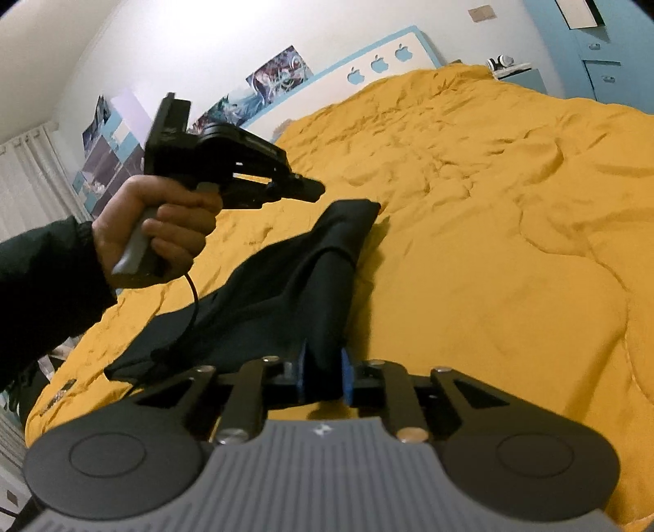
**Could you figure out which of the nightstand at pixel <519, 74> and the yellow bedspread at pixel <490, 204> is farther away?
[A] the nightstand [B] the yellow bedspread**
A

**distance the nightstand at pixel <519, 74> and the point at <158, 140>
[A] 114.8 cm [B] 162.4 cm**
B

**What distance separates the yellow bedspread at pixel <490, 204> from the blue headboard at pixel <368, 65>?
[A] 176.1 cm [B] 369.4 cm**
A

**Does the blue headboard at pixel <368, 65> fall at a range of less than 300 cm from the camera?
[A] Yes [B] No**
A

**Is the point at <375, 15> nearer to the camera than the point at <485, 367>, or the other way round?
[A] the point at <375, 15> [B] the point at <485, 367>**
B

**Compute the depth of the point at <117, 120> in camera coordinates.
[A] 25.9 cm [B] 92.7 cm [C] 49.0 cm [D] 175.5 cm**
D

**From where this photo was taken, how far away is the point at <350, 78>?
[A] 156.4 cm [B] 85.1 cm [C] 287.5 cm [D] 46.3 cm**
A

